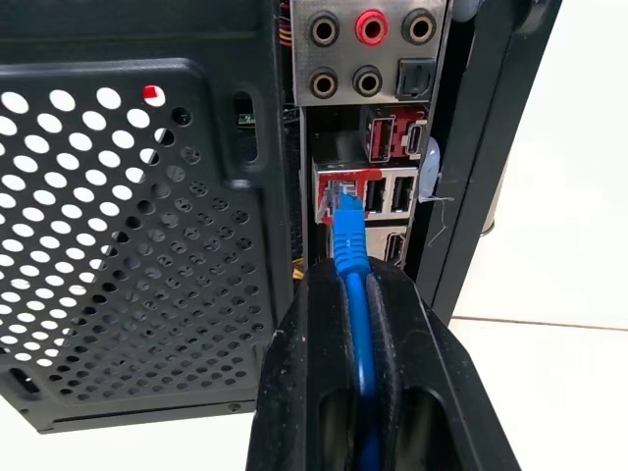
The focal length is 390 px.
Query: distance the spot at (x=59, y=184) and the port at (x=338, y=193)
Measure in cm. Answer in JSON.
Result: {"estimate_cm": 7.7}
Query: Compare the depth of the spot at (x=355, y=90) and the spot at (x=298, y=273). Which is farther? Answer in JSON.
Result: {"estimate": "spot at (x=298, y=273)"}
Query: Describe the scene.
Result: The back of a black computer case is seen up close, with audio jacks and USB ports on its connector panel. A black gripper reaches in from the bottom with a blue network cable running along it to a socket. The surroundings are plain white.
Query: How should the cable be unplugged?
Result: Press the clip, pull straight out.
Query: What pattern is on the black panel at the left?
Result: It is perforated with rows of small round holes.
